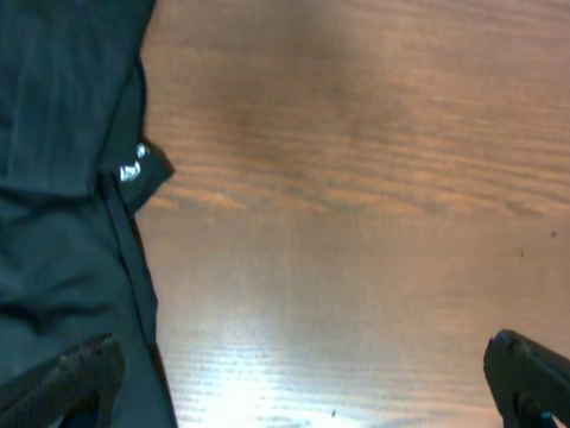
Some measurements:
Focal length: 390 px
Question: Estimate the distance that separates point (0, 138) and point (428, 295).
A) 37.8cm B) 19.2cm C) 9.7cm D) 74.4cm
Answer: A)

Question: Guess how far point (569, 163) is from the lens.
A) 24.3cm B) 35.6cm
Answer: B)

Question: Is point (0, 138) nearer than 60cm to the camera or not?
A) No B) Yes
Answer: B)

